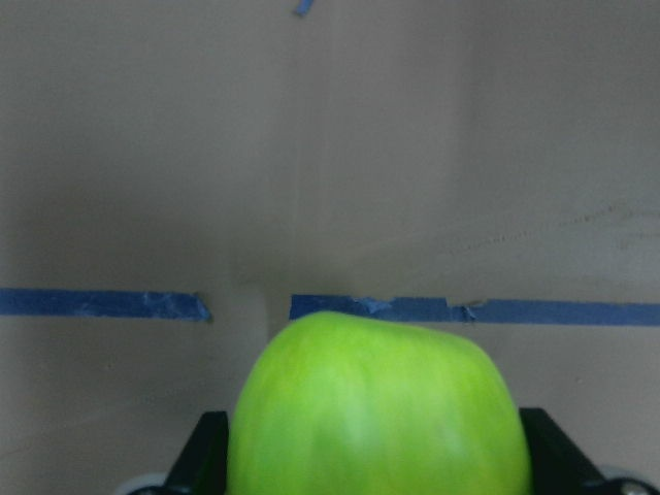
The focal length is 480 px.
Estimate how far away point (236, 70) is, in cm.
15.4
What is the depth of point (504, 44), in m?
0.159
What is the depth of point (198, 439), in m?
0.128
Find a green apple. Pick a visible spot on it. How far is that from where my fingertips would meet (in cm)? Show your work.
Where the fingertips would meet: at (369, 421), depth ≈ 16.0 cm
Green apple: at (356, 406), depth ≈ 14.3 cm
Ahead = object depth - fingertip depth = 14.3 - 16.0 = -1.7 cm
Right of the fingertips ≈ -0.5 cm
Down from the fingertips ≈ -1.1 cm
Distance = √(ahead² + right² + down²) = √((-1.7)² + (-0.5)² + (-1.1)²) = 2.1 cm
